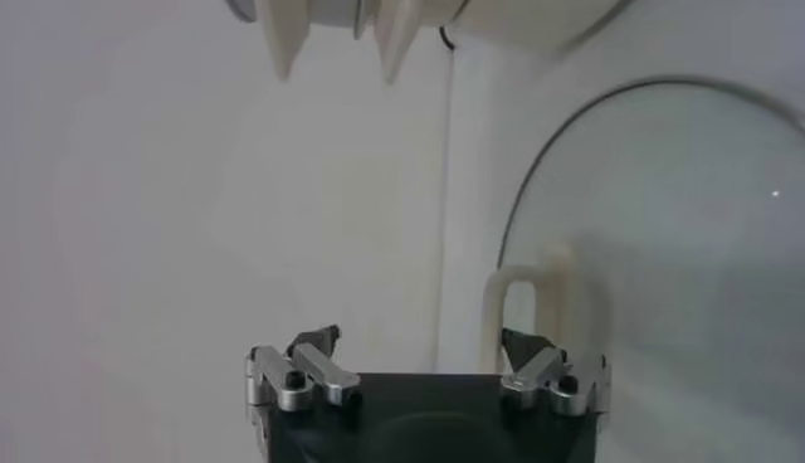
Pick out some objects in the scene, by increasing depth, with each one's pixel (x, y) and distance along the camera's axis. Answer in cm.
white pointed plastic part: [398, 23], 18.2 cm
round glass door: [679, 204], 18.6 cm

